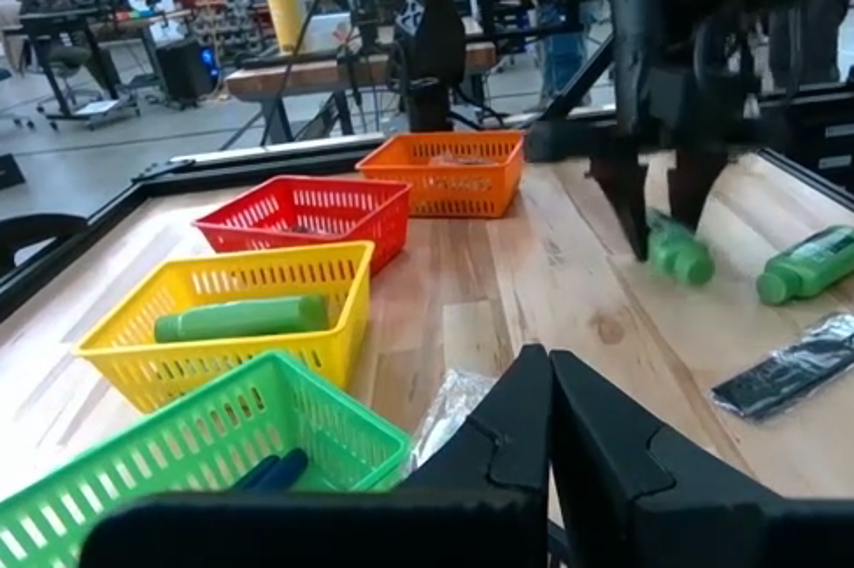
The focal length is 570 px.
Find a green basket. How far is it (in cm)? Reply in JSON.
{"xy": [267, 411], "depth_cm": 32.9}
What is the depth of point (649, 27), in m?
0.377
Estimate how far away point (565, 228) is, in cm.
60.2
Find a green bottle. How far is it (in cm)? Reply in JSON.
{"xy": [828, 256], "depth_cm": 43.7}
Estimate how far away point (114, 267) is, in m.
0.642
